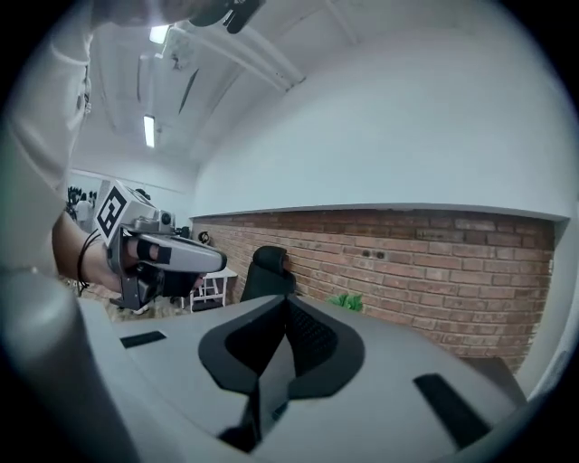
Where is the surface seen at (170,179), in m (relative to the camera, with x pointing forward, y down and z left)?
(3.042, -1.401, 3.420)

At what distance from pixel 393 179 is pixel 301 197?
498 mm

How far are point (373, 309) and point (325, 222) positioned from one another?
56.6 cm

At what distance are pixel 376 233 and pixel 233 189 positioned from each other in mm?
1463

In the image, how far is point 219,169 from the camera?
78.83 inches

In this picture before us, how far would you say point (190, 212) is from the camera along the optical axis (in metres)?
3.33

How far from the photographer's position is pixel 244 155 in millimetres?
1438

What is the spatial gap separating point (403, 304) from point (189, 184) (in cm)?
490.8

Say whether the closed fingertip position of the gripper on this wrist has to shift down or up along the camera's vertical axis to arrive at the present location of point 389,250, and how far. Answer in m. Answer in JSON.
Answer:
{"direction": "down", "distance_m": 0.053}

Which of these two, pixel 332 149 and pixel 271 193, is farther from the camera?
pixel 271 193

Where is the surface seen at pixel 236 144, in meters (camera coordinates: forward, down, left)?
(1.710, -1.212, 0.772)

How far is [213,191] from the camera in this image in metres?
2.00

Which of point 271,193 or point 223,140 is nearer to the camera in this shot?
point 271,193

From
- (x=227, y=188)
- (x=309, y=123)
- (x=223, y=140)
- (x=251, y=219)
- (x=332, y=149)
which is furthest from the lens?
(x=223, y=140)

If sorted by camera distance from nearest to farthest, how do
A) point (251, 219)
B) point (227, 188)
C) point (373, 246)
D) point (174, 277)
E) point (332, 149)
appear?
1. point (174, 277)
2. point (373, 246)
3. point (332, 149)
4. point (251, 219)
5. point (227, 188)

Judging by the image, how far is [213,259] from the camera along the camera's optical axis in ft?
0.46

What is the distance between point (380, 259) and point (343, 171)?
49.0 centimetres

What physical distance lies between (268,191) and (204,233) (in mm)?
1647

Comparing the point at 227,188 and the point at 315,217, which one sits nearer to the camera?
the point at 315,217

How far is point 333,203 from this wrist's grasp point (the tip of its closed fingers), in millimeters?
634

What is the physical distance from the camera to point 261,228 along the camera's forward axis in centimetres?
126.4

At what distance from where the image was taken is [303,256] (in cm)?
91.3

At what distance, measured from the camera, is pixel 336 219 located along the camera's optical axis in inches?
31.30

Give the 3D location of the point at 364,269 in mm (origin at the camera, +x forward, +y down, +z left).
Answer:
(650, 212, -386)

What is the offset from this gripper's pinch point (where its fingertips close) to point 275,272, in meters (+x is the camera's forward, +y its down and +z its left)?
(0.798, 0.249, 0.095)

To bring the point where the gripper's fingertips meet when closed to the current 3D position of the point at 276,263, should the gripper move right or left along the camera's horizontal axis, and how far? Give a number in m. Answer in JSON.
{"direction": "left", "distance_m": 0.085}

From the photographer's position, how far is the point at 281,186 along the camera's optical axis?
943 mm
